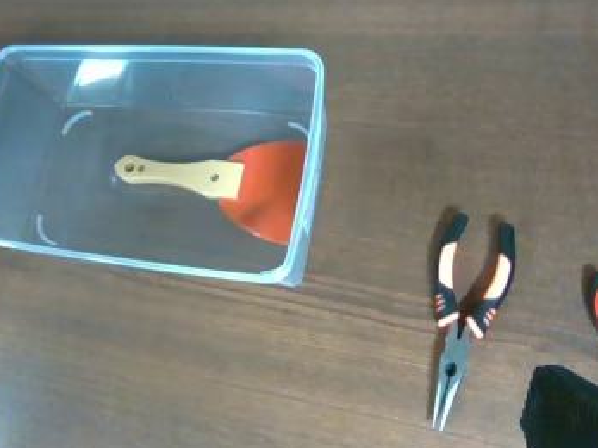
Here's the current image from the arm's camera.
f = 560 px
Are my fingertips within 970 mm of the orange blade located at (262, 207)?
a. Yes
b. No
a. Yes
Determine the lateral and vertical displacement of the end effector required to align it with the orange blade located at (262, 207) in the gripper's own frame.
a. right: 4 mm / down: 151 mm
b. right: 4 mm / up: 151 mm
a. right: 4 mm / down: 151 mm
